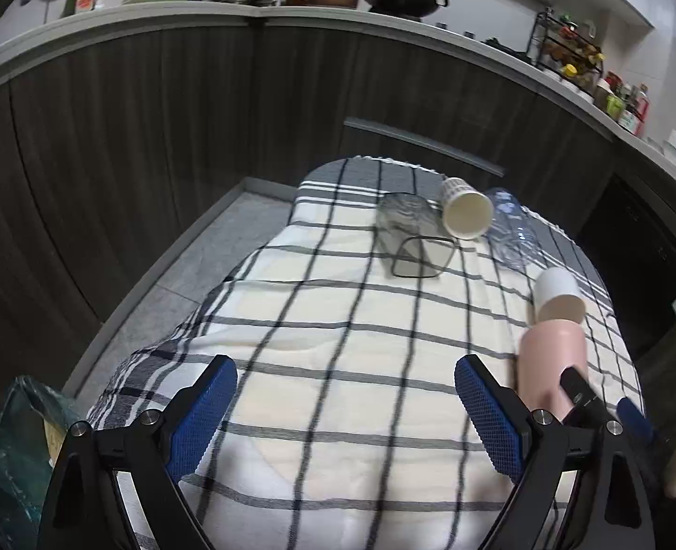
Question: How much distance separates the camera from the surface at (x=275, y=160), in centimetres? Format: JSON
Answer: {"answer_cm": 108.9}

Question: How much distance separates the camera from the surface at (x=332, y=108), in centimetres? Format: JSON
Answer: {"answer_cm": 88.6}

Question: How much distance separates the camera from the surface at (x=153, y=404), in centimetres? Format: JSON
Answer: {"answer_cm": 15.3}

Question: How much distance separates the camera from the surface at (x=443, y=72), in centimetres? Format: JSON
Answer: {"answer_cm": 69.7}

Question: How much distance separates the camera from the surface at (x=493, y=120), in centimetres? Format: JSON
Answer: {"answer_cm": 74.9}

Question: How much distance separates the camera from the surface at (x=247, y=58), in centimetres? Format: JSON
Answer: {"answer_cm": 77.5}

